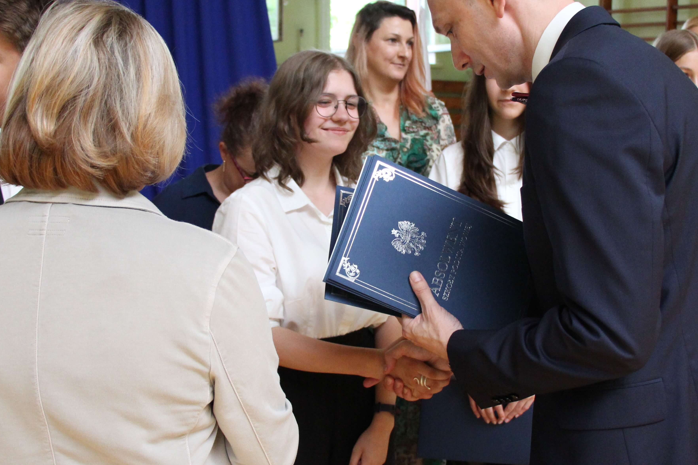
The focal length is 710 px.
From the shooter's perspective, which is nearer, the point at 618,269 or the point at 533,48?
the point at 618,269

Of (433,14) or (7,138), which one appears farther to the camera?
(433,14)

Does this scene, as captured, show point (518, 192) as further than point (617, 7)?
No

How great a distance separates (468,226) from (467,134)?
109 cm

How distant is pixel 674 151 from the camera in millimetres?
999

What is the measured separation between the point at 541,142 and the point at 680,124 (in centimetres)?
20

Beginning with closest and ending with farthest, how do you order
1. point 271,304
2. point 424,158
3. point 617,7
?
point 271,304 < point 424,158 < point 617,7

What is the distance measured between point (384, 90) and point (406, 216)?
1707 millimetres

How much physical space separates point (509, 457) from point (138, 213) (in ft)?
4.41

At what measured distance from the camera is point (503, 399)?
3.75 feet

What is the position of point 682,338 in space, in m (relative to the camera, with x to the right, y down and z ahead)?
(0.51, 0.16, 1.06)

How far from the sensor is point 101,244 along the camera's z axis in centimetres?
86

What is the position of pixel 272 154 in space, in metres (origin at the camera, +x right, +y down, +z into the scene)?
(-0.18, -0.19, 1.72)

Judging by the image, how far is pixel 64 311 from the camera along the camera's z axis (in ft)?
2.77

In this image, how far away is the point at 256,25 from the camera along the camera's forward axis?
277cm

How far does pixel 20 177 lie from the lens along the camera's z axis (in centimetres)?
89

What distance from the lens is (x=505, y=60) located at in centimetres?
119

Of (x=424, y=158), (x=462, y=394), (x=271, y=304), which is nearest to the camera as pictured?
(x=271, y=304)

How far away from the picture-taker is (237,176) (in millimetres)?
2134

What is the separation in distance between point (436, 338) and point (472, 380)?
4.6 inches

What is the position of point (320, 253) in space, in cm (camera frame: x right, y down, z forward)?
(-7, 5, 166)

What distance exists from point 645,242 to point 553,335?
0.60ft

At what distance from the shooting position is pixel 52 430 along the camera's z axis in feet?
2.84
